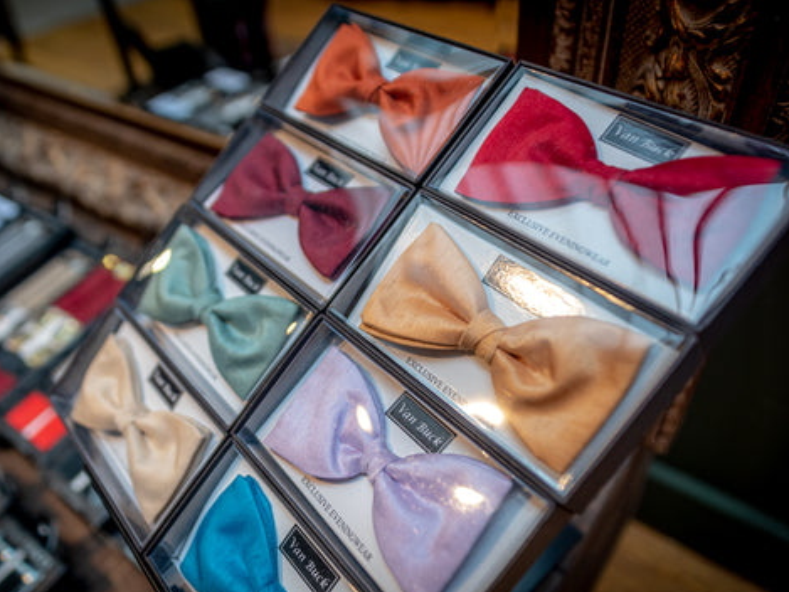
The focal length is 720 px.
distance the orange bow tie at (x=396, y=100) to the pink silk bow tie at (x=635, y=199): 0.140 m.
the teal bow tie at (x=221, y=317) z-depth: 0.406 m.
the pink silk bow tie at (x=635, y=199) size along longest axis: 0.119 m.
